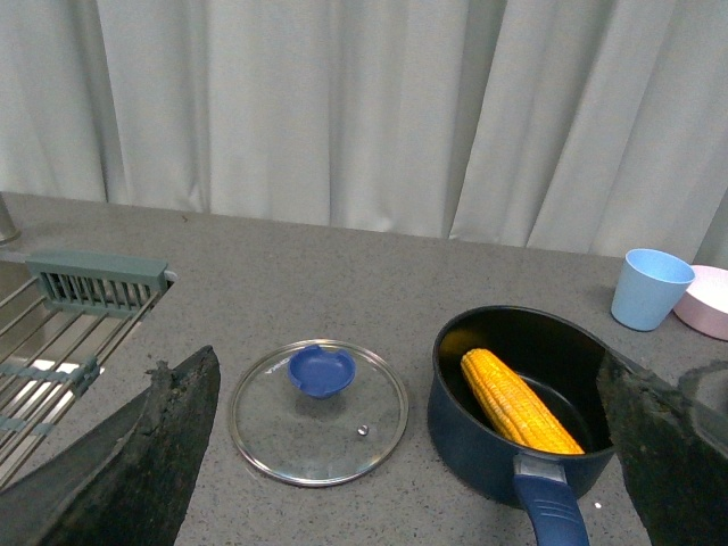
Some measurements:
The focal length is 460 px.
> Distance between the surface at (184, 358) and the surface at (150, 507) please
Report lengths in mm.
Straight line: 437 mm.
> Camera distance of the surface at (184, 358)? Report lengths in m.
That's 0.479 m.
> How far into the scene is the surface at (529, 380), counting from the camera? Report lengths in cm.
That's 46.4 cm.
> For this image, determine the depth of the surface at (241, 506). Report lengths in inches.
About 13.7 in from the camera.
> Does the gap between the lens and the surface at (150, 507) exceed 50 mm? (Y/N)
Y
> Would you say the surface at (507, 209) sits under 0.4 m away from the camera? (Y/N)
N
